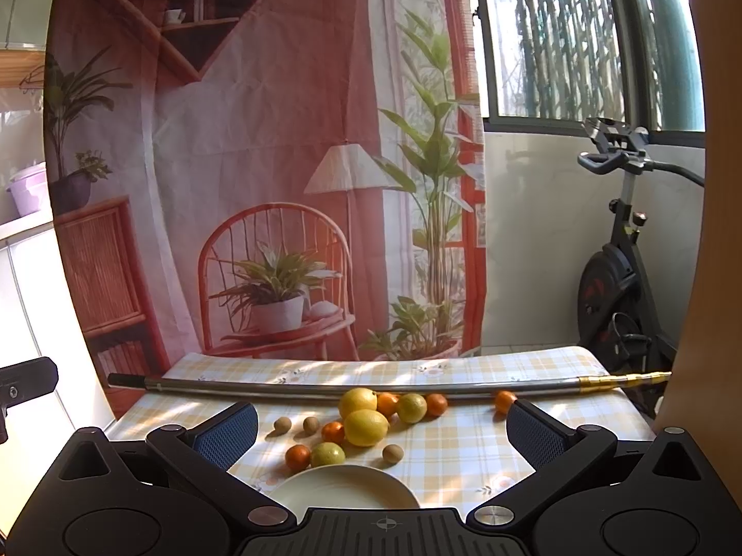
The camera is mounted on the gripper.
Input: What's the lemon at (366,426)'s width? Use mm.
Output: I'd say 62 millimeters.
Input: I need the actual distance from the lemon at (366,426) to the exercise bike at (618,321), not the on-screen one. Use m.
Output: They're about 0.774 meters apart.
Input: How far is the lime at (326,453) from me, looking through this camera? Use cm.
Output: Approximately 48.1 centimeters.
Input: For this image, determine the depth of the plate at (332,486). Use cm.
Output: I'd estimate 45.8 centimeters.
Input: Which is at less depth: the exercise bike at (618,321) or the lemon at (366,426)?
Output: Going with the lemon.
